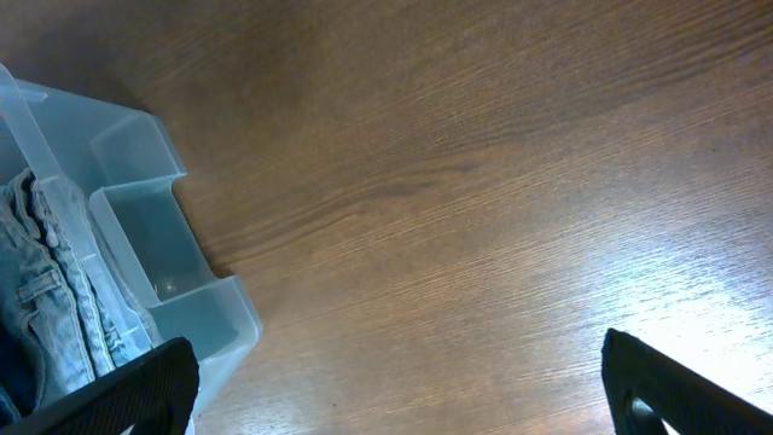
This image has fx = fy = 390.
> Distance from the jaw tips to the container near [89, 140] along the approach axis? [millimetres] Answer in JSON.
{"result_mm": 283}
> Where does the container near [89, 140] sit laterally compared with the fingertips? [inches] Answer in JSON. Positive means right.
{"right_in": -10.8}
